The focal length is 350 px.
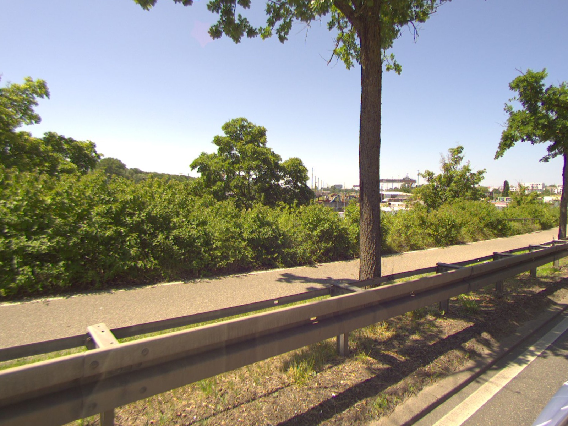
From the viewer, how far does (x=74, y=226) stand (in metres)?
5.25

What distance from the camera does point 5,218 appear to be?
4923 millimetres

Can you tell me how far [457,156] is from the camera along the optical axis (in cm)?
2111

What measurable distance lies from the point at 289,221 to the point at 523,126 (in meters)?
9.64

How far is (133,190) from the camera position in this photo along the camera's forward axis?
19.6 ft

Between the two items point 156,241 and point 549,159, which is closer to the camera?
point 156,241

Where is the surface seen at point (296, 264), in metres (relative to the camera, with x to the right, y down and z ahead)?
(0.27, 1.05, 7.52)

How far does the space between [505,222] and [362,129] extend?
57.8 feet

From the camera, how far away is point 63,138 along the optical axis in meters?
7.81

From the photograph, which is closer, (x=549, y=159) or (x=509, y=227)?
(x=549, y=159)

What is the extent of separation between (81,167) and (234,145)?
22.3 feet

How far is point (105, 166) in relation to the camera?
20.1 feet

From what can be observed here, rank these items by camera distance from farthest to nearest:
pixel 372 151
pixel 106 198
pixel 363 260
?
pixel 363 260 → pixel 106 198 → pixel 372 151

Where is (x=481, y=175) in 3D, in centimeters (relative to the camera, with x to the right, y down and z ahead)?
(1121, -206, 1965)

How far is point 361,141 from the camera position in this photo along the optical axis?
172 inches

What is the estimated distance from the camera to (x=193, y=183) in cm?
1393

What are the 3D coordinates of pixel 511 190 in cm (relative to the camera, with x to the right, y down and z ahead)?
(2523, -241, 3836)

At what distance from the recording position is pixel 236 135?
14.3m

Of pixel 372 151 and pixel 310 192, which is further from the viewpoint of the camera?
pixel 310 192

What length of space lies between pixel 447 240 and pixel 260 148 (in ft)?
24.6

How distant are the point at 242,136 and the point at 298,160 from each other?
9.02ft

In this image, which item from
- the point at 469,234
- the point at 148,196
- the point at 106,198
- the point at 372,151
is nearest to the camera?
the point at 372,151

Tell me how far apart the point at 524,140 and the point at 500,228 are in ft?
19.0
